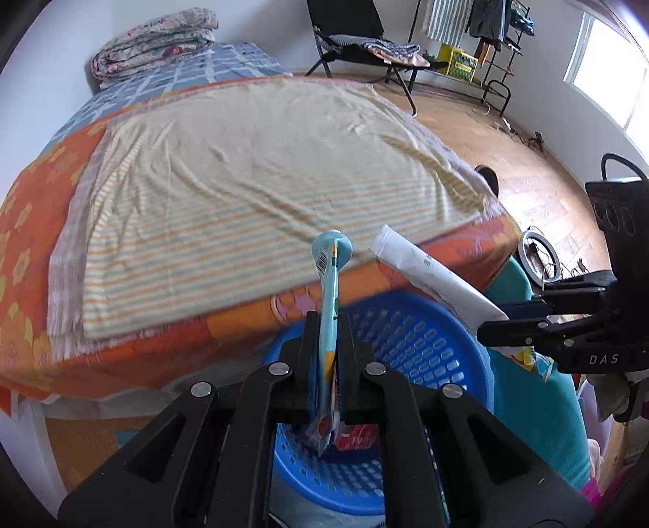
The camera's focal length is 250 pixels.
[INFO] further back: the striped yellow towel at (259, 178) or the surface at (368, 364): striped yellow towel at (259, 178)
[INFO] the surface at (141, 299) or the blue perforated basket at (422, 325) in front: surface at (141, 299)
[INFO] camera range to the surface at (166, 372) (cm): 16.2
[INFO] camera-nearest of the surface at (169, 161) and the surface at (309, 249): surface at (309, 249)
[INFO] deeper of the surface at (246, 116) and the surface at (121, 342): surface at (246, 116)
